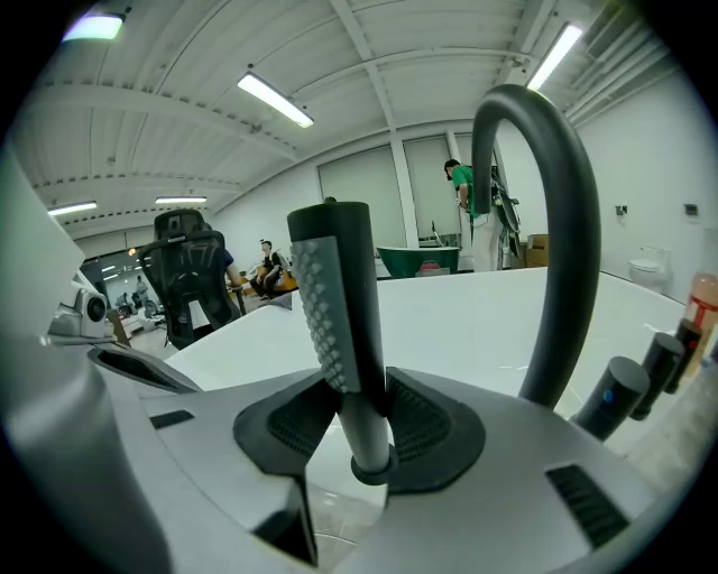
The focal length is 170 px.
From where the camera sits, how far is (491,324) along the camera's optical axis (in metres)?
0.64

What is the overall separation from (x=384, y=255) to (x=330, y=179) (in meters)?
2.09

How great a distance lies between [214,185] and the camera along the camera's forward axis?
111.90 inches

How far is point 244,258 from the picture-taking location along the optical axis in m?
4.33

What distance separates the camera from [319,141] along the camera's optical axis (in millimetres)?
2663

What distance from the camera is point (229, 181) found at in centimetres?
308.4

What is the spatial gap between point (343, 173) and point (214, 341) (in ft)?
11.67

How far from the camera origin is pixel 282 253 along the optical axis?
12.690 feet

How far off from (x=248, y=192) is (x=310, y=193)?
2.03 m

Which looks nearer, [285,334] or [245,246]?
[285,334]

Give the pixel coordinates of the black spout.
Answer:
(559, 223)

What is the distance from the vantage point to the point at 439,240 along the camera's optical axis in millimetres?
2875

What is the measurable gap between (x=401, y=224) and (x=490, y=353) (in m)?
2.78

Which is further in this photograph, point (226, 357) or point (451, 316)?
point (451, 316)

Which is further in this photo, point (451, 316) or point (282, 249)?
point (282, 249)

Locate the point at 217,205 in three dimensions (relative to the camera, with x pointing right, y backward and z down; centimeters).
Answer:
(-436.9, -393.6, -241.7)

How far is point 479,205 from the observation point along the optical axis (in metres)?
0.18

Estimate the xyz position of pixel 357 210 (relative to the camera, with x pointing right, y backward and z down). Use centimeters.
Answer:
(-0.2, -6.5, -3.0)
